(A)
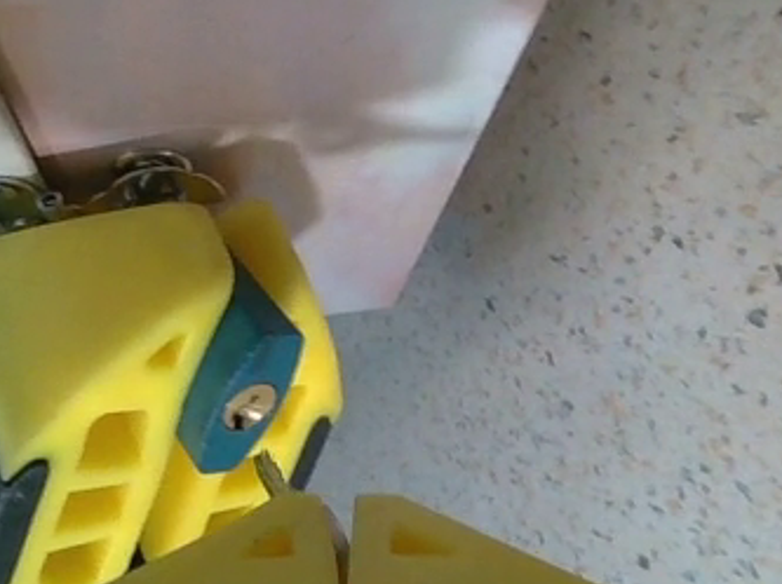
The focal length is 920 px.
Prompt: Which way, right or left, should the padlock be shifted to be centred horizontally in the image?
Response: right

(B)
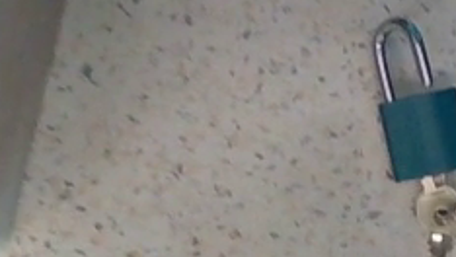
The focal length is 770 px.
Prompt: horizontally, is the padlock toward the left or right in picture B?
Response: right

